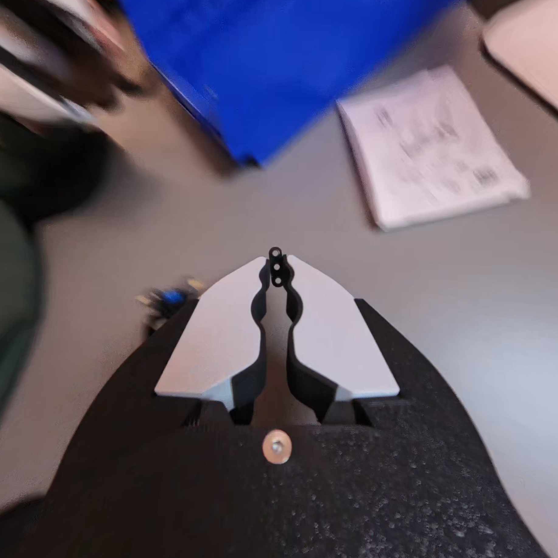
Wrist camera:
Q: Estimate the distance from the camera to the surface at x=505, y=448. Measure in inches.
A: 5.2
Q: Could you check if the surface at x=465, y=360 is closer to the camera than 9.5 inches? Write 1 for yes and 0 for no.
A: 1
Q: Which is nearer to us in this shot, the surface at x=133, y=176 or the surface at x=188, y=407?
A: surface at x=188, y=407
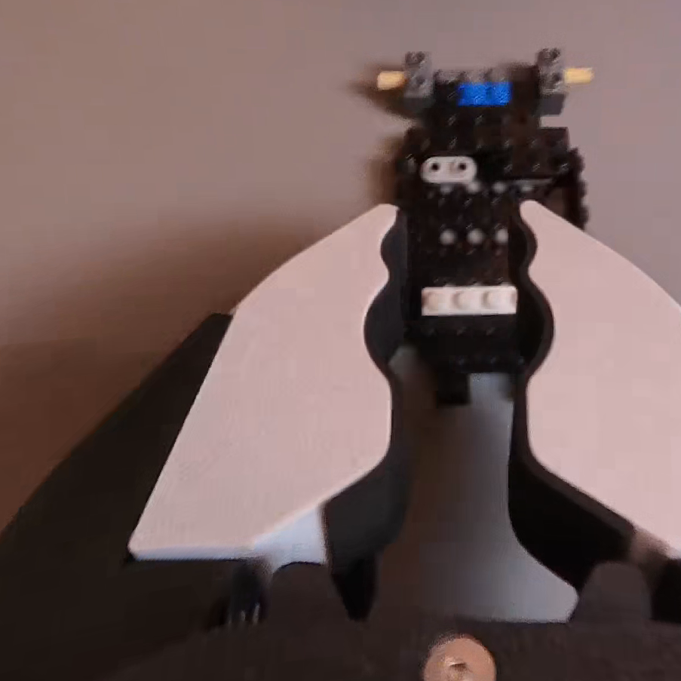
Q: Estimate the distance from the camera to the surface at x=35, y=519. Measure in inches.
A: 3.0
Q: Could you check if the surface at x=487, y=156 is closer to the camera than 10 inches? Write 1 for yes and 0 for no.
A: 1
Q: Which is nearer to us in this shot, the surface at x=493, y=579 or the surface at x=174, y=113?
A: surface at x=493, y=579
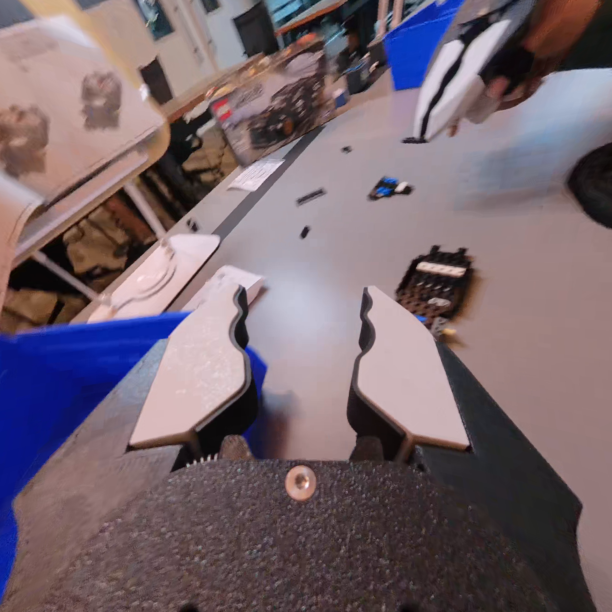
Q: Estimate the distance from the camera to the surface at x=599, y=479. Measure in inches.
A: 5.4
Q: Could you check if the surface at x=197, y=418 is closer to the camera than 3 inches? Write 1 for yes and 0 for no.
A: 1
Q: Which is nearer to us in this shot, the surface at x=352, y=337 or the surface at x=290, y=262?
A: surface at x=352, y=337
